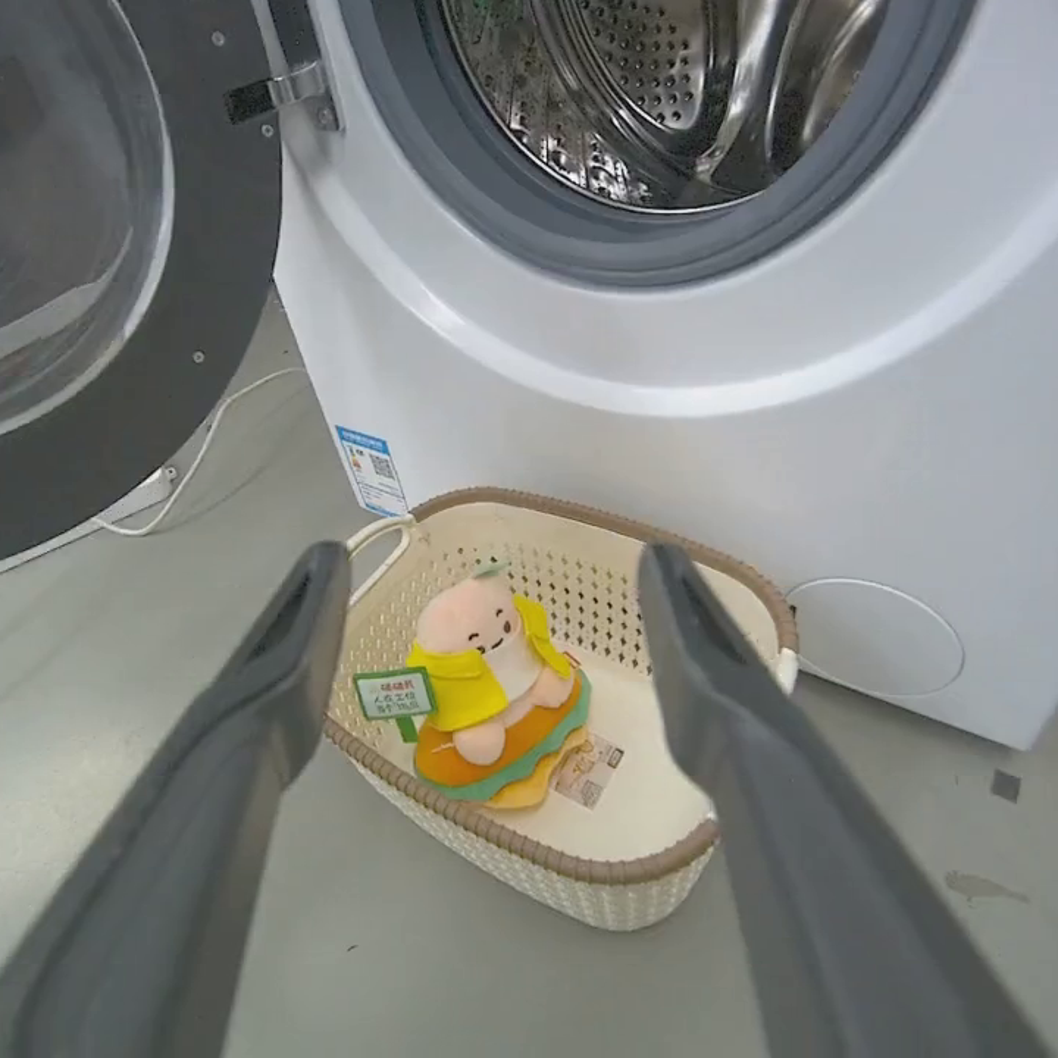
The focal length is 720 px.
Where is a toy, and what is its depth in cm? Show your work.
Location: (506, 722)
Opposite edges: (490, 569), (507, 805)
Apparent span = sqrt((507 - 490)^2 + (805 - 569)^2) = 237 px
Real span ≈ 16.6 cm
Depth = focal length * real span / apparent span = 720 * 16.6 / 237 = 50.4 cm
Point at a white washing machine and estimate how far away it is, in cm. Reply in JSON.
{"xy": [805, 276], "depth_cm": 36.9}
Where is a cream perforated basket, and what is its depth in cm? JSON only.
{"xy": [603, 864], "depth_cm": 34.2}
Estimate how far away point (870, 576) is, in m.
0.443
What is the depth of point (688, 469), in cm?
47.2
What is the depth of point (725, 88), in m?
0.656
